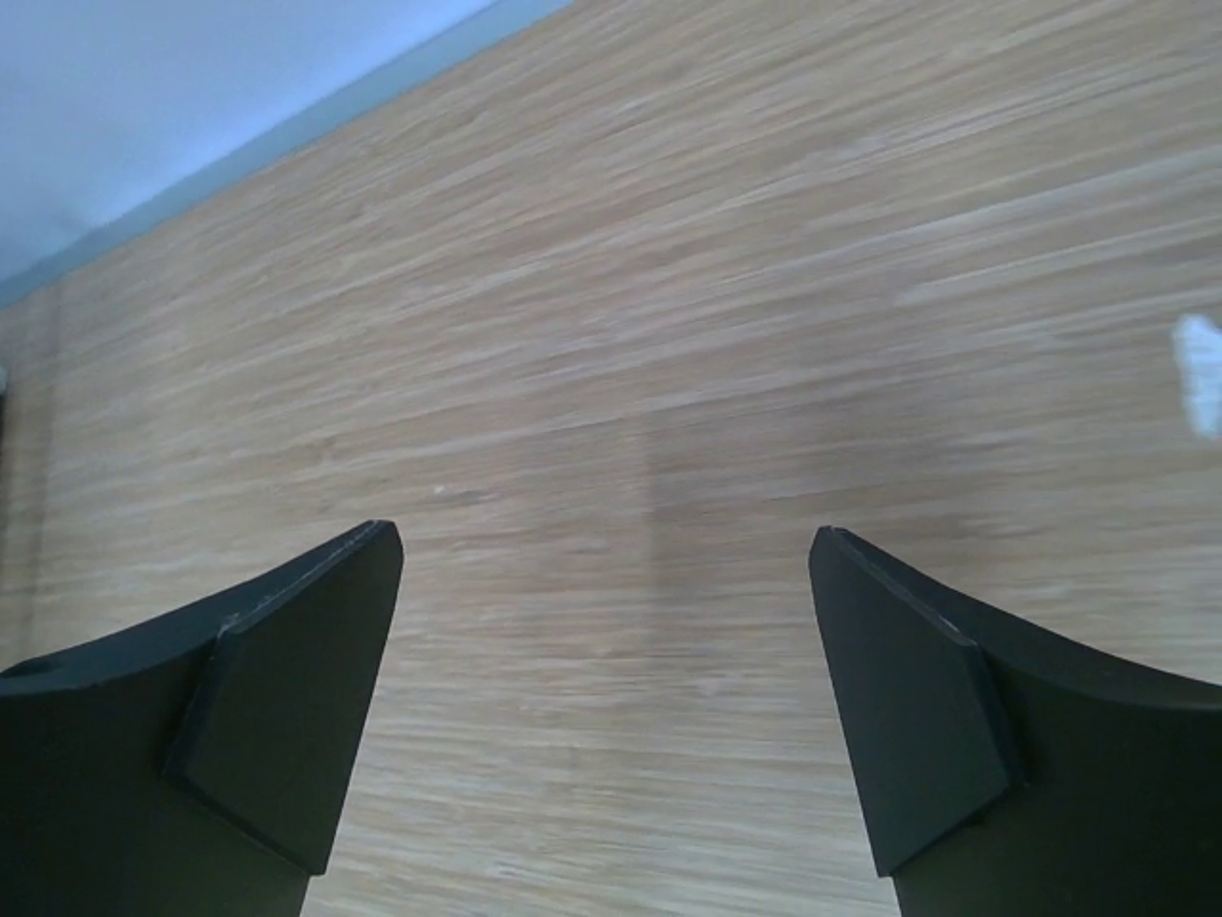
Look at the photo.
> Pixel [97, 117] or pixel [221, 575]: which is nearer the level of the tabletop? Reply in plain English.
Pixel [221, 575] is lower.
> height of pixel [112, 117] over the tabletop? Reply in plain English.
Its height is 4.9cm.
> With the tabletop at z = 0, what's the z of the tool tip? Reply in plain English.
The tips are 8.5cm up.
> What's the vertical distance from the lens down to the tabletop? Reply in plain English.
It's 21.3cm up.
